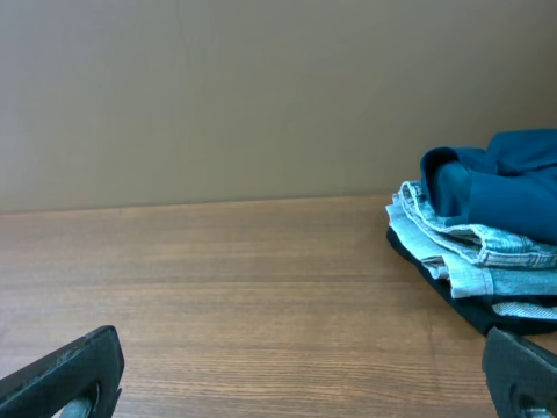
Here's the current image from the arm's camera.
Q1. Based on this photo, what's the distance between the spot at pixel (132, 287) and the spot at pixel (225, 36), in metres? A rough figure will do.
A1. ~0.35 metres

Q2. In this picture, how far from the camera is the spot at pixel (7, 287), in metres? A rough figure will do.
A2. Roughly 0.51 metres.

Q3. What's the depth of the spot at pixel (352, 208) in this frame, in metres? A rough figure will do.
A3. Roughly 0.58 metres from the viewpoint.

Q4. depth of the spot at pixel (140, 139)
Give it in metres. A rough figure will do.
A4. Depth: 0.63 metres.

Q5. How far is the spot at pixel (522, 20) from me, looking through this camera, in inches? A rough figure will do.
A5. About 18 inches from the camera.

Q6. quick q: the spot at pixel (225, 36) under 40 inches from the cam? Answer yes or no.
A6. Yes

